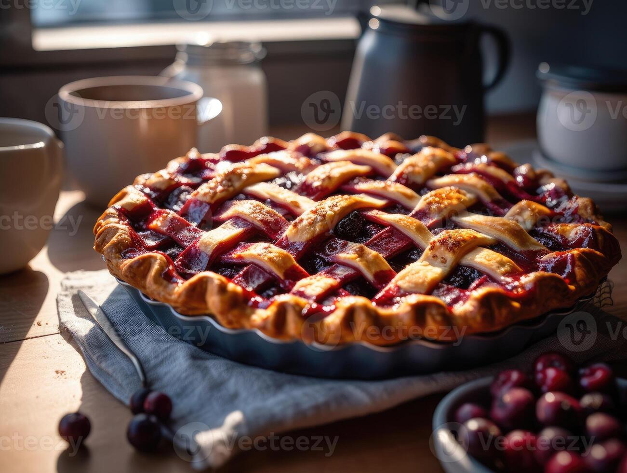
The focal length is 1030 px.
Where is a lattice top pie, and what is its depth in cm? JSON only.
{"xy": [357, 237], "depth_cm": 55.6}
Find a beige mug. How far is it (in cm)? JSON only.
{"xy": [125, 129], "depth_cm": 68.8}
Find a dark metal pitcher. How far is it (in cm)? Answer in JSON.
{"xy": [420, 77], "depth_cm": 75.3}
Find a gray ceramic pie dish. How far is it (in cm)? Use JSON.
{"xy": [355, 351], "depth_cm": 47.4}
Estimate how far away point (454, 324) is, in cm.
47.4
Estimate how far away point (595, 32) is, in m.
0.97
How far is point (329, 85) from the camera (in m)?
0.99
